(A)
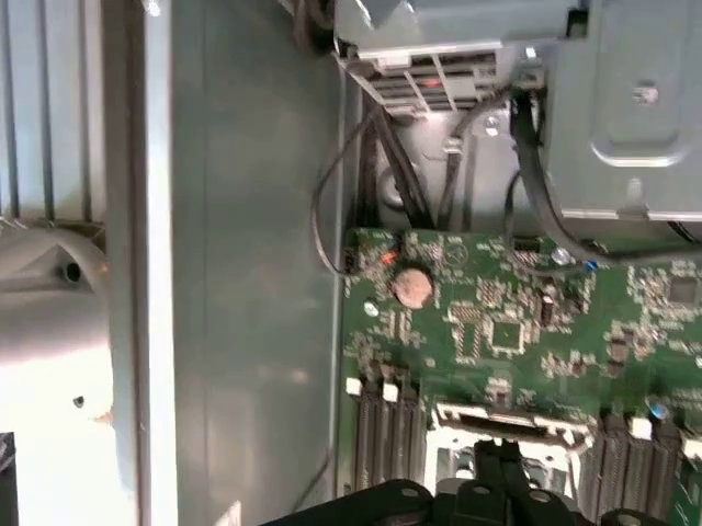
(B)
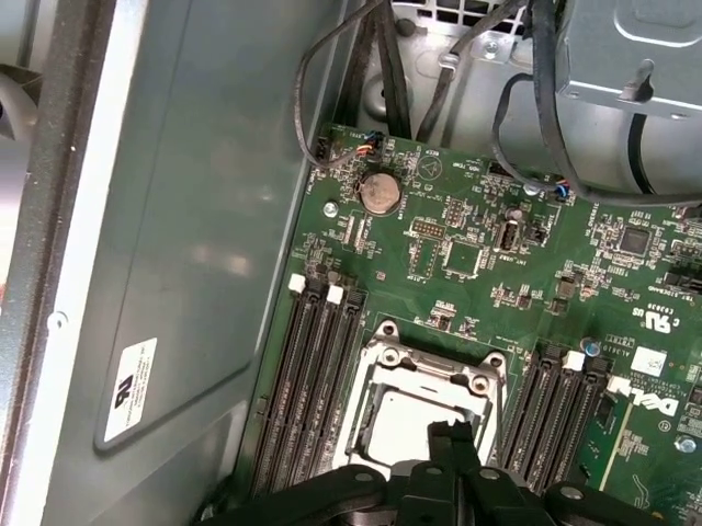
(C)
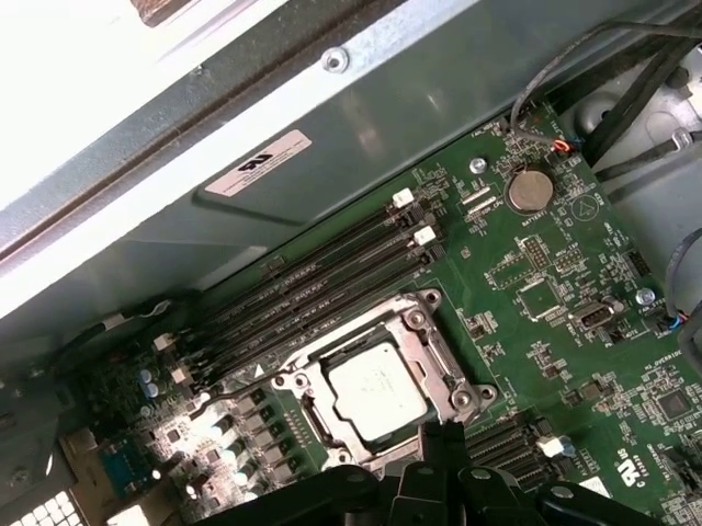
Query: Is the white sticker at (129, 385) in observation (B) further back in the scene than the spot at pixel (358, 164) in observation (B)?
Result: no
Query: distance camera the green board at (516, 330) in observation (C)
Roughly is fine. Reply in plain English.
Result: About 21 cm from the camera.
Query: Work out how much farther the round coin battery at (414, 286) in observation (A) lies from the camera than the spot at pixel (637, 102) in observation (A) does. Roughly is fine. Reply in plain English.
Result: 10 cm, approximately.
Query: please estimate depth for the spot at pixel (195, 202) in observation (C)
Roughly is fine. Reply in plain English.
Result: Estimated at 12 cm.
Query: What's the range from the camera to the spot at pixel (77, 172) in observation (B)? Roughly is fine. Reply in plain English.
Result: Somewhere near 9 cm.
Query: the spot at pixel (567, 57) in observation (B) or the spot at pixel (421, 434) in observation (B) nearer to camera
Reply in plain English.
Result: Closer: the spot at pixel (567, 57) in observation (B)
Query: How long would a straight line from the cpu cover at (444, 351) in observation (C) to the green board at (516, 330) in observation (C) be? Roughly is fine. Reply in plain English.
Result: roughly 4 cm
